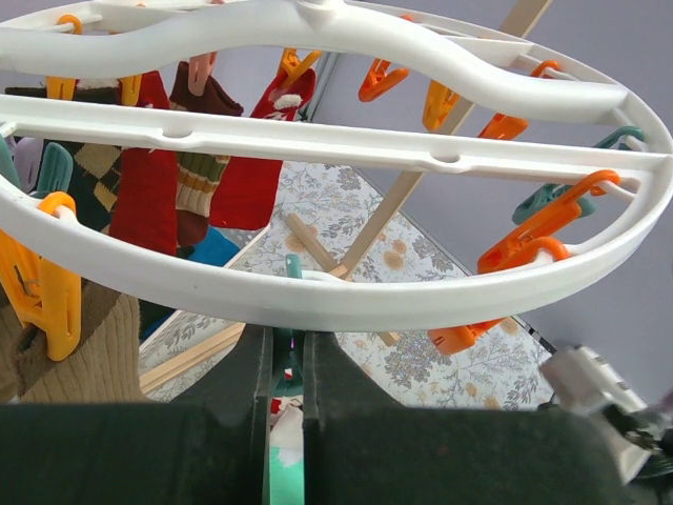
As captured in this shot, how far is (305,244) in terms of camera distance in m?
0.77

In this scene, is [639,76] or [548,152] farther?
[639,76]

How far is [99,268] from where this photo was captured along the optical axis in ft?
0.35

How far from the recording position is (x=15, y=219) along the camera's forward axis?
0.11 m

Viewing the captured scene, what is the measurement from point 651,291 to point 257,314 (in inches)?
32.96

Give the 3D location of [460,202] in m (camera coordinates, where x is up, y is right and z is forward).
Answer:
(0.097, 0.237, 0.901)

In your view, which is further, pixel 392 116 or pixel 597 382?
pixel 392 116

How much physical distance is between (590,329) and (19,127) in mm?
934

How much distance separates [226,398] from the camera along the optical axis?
2.95 inches

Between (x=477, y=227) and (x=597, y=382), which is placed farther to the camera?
(x=477, y=227)

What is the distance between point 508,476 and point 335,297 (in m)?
0.08

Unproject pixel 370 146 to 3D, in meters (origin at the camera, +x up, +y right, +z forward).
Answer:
(0.034, 0.011, 0.149)

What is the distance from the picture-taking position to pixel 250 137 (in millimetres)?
143

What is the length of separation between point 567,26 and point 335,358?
743mm

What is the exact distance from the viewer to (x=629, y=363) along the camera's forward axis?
83.9 cm

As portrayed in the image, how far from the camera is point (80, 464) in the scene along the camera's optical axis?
0.03 meters

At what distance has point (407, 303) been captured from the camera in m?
0.11
